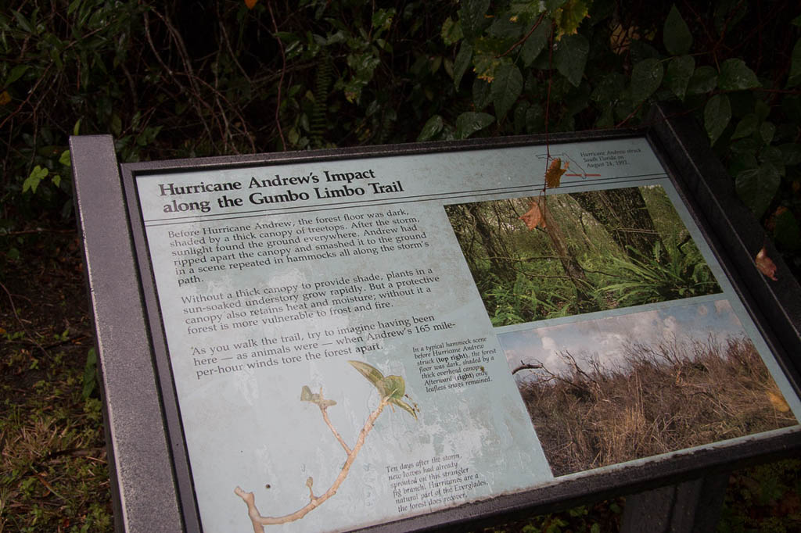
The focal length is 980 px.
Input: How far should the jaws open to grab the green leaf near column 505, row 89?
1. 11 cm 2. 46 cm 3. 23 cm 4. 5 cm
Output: 4
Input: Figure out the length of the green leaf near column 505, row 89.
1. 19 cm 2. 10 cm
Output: 2
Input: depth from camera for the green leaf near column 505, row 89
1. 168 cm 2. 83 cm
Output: 1
